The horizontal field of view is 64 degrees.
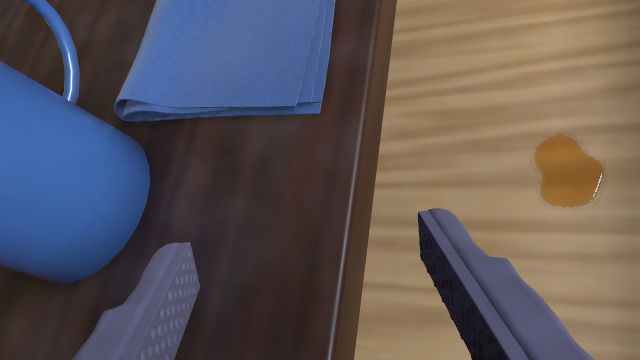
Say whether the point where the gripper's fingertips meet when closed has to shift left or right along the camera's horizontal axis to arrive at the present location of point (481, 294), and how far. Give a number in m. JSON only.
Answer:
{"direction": "right", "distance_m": 0.040}

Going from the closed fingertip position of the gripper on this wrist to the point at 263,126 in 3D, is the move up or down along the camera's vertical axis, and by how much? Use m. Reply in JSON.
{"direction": "up", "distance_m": 0.057}

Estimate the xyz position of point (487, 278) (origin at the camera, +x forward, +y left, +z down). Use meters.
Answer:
(0.119, -0.039, 0.023)

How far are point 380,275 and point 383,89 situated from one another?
18.7cm

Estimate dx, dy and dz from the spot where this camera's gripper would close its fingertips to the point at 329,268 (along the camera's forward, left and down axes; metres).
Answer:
(0.104, -0.009, 0.024)

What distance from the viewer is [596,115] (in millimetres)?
433

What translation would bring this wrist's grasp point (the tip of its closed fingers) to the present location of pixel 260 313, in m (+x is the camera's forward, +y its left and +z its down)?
(0.109, 0.028, 0.049)

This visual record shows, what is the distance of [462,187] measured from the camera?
17.91 inches

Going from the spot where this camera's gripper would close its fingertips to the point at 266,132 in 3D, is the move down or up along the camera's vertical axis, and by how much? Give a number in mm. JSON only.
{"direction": "up", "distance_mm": 53}

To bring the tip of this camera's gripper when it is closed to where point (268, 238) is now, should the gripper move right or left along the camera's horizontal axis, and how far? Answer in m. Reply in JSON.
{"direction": "left", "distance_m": 0.025}

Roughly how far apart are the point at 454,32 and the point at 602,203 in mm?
224

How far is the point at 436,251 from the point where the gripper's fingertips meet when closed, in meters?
0.04

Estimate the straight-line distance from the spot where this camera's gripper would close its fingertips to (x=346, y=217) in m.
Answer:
0.11

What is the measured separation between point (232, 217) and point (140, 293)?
0.576 ft

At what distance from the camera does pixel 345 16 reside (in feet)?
1.10

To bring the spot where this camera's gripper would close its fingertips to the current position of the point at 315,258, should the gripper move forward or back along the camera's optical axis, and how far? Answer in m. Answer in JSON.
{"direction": "forward", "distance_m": 0.109}

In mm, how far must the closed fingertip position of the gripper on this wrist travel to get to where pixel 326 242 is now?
111

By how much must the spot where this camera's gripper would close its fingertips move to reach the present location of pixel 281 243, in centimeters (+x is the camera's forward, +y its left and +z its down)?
(12.1, 1.8, 1.3)

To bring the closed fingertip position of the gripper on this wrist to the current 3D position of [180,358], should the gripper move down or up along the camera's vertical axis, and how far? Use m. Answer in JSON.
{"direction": "down", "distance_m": 0.077}

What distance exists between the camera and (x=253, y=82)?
0.34 m
